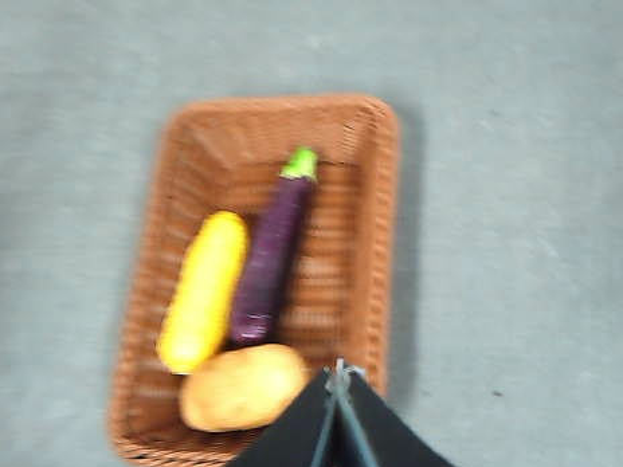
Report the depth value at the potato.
41.4 cm
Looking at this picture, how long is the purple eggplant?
16.9 cm
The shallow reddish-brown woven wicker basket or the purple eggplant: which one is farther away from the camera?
The shallow reddish-brown woven wicker basket
